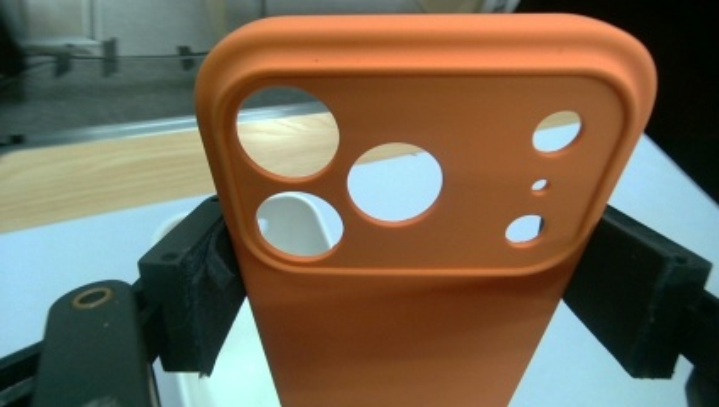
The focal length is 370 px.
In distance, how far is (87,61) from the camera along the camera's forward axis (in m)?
1.349

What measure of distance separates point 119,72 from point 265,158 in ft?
4.310

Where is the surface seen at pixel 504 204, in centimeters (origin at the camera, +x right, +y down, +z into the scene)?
(2.5, 0.0, 6.4)

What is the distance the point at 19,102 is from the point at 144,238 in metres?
1.316

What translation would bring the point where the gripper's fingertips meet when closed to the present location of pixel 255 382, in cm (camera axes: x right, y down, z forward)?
(-8.5, 12.1, 14.9)

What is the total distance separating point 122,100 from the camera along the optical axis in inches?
50.35

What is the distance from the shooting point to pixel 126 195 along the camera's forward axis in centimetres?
34.0

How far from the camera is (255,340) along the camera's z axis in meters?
0.278

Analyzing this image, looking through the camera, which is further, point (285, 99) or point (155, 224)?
point (285, 99)

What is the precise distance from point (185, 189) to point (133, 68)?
1324 mm

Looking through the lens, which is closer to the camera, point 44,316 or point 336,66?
point 336,66

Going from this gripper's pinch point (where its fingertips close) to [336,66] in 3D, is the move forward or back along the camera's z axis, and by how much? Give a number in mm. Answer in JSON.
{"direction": "back", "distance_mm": 61}

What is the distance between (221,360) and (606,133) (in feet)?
0.921

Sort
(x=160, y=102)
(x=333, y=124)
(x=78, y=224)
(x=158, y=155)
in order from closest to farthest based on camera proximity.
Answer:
1. (x=78, y=224)
2. (x=158, y=155)
3. (x=333, y=124)
4. (x=160, y=102)

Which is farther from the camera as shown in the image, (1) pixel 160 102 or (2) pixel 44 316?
(1) pixel 160 102

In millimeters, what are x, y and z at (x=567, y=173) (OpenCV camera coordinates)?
(35, -5, 62)

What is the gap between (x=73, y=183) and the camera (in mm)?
336

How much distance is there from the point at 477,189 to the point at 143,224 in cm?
32.2

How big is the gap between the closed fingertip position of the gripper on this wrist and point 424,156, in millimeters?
330

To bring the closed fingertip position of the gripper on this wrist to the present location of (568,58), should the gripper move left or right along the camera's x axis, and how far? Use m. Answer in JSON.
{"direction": "right", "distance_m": 0.020}

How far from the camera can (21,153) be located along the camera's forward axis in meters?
0.343

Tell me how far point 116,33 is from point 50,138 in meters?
0.595

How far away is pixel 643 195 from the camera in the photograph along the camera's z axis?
478 millimetres

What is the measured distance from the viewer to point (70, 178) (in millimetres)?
338

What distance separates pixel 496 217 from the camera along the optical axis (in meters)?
0.066

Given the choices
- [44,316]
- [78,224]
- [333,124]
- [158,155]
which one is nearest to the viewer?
[44,316]

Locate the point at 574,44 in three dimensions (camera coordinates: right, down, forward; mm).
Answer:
(30, -22, 50)
